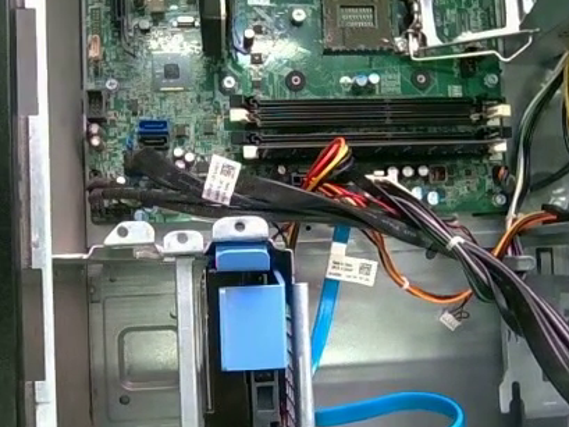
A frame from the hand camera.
closer to camera: pixel (174, 135) or pixel (415, 221)?
=> pixel (415, 221)
How far apart, point to point, are pixel (401, 4) and the motherboard at (340, 28)?
=> 4.0 cm
camera to the motherboard at (340, 28) distance pls
=> 33.0 cm
Could you estimate how far pixel (349, 213) is from the camera?
=> 25.7 cm
How far away from the viewer does pixel (326, 192) sit?
=> 27.6 cm
